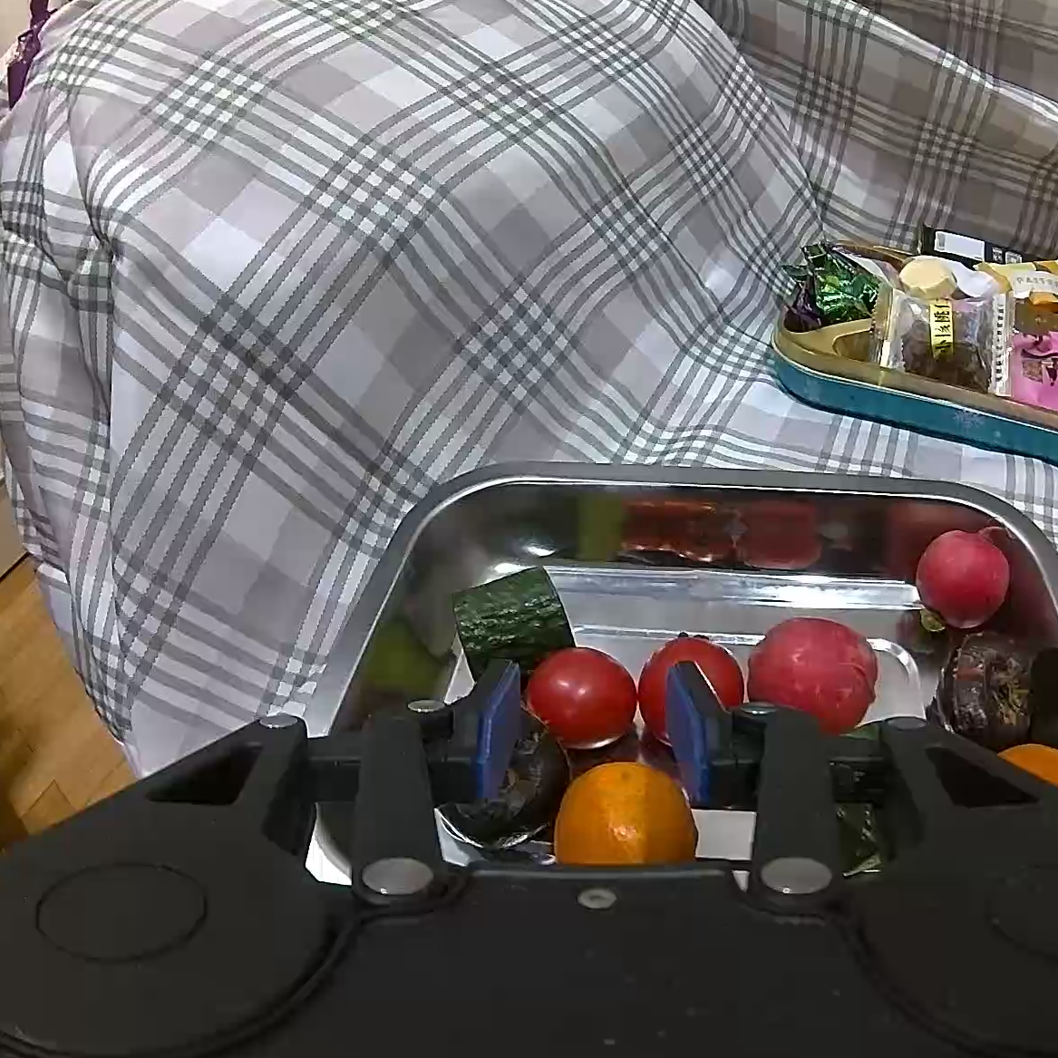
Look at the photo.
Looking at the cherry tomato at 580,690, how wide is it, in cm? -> 3 centimetres
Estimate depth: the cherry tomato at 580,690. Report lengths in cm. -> 20 centimetres
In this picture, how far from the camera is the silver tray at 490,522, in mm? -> 267 millimetres
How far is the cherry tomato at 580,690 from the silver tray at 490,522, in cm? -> 9 centimetres
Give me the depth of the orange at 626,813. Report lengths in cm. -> 15 centimetres
